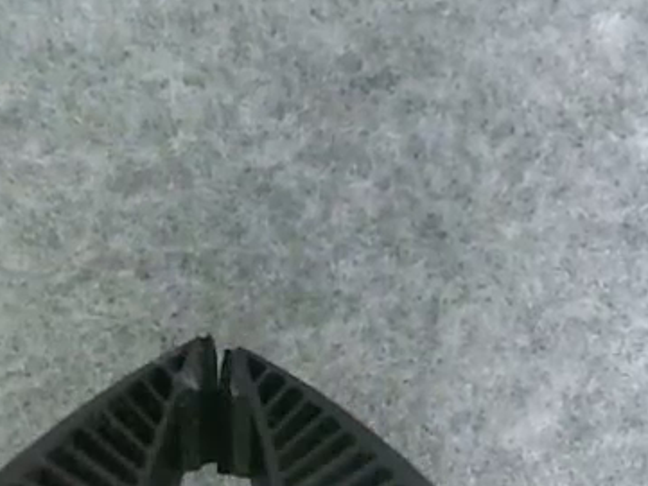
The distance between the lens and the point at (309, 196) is 6 in.
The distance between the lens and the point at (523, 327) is 6 in.
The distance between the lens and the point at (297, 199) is 6 in.
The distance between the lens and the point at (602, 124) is 6 in.
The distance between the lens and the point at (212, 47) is 6 in.
